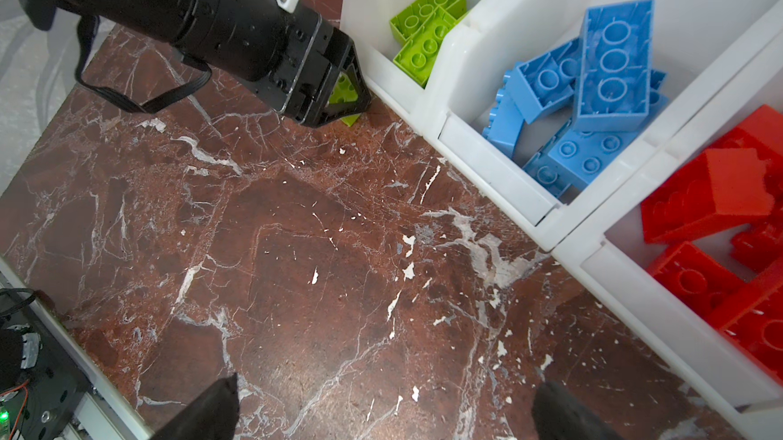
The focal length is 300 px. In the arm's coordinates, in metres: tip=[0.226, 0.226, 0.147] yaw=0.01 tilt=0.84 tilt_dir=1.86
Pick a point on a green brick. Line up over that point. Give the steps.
Green brick: at (414, 59)
Where the gripper would land: (434, 357)
Gap right in the image ≈ 0.002 m
Gap up in the image ≈ 0.222 m
Image right, in the arm's axes = (cos(yaw), sin(yaw)) = (cos(0.01), sin(0.01)) = (1.000, 0.010)
Image up, in the arm's axes = (-sin(yaw), cos(yaw)) = (-0.010, 1.000)
Move = gap right × image right + gap up × image up = 0.002 × (1.000, 0.010) + 0.222 × (-0.010, 1.000) = (0.000, 0.222) m
Target = tip + move = (0.226, 0.226) + (0.000, 0.222) = (0.226, 0.448) m
Distance to move = √(0.000² + 0.222²) = 0.222 m
Lined up before moving (within 0.02 m)? 0.222 ≥ 0.02, so no
